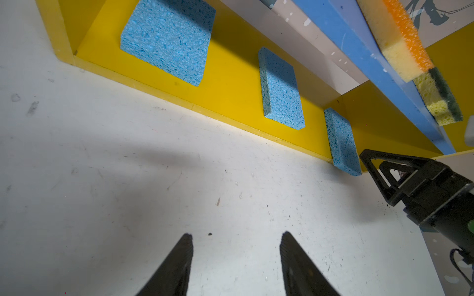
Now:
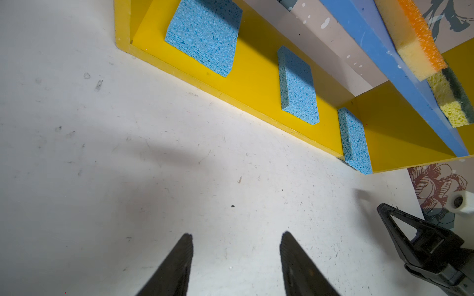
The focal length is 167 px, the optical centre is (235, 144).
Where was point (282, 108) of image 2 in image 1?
[264, 115]
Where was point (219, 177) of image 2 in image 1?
[193, 202]
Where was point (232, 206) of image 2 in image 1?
[210, 233]
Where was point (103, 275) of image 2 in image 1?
out of view
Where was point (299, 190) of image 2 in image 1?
[286, 203]
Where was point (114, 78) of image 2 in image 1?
[54, 97]
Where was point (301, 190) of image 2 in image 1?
[289, 202]
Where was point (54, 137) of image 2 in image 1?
out of view
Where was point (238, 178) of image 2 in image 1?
[216, 200]
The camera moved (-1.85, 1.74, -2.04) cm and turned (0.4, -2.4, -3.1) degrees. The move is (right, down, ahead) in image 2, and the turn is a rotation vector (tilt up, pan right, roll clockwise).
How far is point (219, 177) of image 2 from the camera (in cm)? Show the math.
Match in image 1: (193, 202)
Lens distortion: small
Without the rotation = (193, 202) rotated by (-0.4, 2.4, 3.1) degrees = (197, 201)
Shift in y = 201 - 177 = 24 px
Pixels from centre = 201 - 144 = 57 px
Depth = (focal length · move down - pixels from centre · move ahead) / shift = (167 · 1.74 - 57 · (-2.04)) / 24 = (290.58 - (-116.28)) / 24 = 406.86 / 24 = 17.0 cm
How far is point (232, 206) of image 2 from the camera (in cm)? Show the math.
Match in image 1: (210, 233)
Lens distortion: small, but non-square pixels can throw off triangulation
Depth by eye ≈ 17.8 cm
